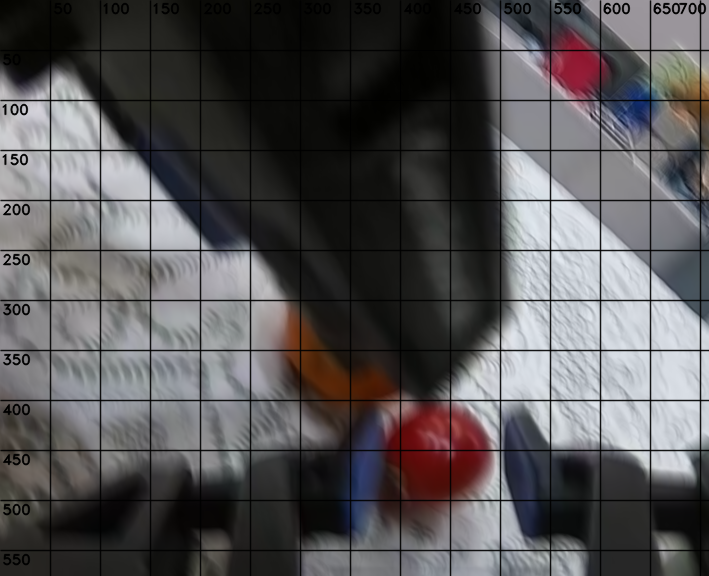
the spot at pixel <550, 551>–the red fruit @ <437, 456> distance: 3 in
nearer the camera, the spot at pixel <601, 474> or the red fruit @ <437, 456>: the spot at pixel <601, 474>
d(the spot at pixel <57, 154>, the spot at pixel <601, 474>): 7 in
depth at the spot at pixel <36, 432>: 5 in
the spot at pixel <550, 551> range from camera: 8 in
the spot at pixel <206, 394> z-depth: 6 in
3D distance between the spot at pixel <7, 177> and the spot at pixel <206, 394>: 3 in
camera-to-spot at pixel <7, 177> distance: 6 in
